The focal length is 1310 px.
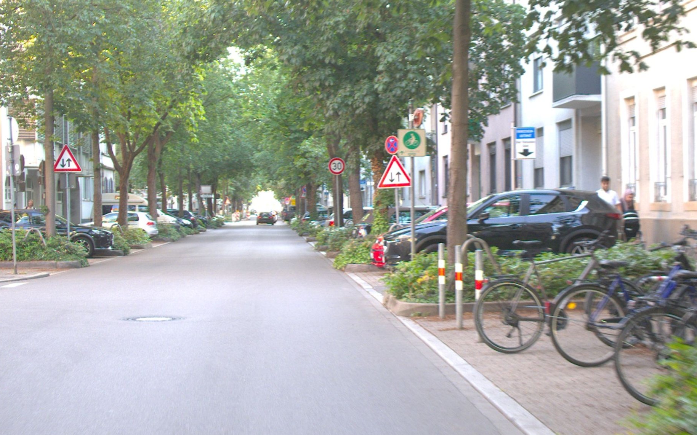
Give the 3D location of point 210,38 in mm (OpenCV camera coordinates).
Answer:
(-3233, -4169, 30539)

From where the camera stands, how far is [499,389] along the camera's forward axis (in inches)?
417

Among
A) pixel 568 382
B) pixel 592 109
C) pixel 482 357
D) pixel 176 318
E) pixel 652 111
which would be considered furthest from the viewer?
pixel 592 109

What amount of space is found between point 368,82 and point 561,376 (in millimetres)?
19965

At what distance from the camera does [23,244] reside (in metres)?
33.5

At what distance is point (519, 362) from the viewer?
40.2 feet

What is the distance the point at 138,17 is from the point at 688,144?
15.8 metres

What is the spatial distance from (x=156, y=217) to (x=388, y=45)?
32254 millimetres

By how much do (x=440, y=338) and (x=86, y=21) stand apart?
19586 mm

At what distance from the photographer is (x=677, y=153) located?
93.6ft

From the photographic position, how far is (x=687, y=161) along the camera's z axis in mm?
26925

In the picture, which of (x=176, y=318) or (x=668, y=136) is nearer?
(x=176, y=318)

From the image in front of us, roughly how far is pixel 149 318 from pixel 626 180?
58.3 ft

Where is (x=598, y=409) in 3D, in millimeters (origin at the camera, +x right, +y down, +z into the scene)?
(1792, 1372, 9378)

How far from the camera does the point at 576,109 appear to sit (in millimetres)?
36709

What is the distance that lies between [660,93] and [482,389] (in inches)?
769

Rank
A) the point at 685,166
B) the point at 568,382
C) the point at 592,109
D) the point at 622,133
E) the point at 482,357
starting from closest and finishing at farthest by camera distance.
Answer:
the point at 568,382 < the point at 482,357 < the point at 685,166 < the point at 622,133 < the point at 592,109

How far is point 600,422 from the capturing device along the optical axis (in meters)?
8.89

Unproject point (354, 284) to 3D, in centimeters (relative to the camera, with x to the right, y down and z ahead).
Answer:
(11, 123, 2414)

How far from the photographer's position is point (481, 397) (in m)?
10.2

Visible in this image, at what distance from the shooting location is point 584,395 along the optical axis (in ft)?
33.1

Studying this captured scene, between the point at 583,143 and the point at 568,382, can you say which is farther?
the point at 583,143
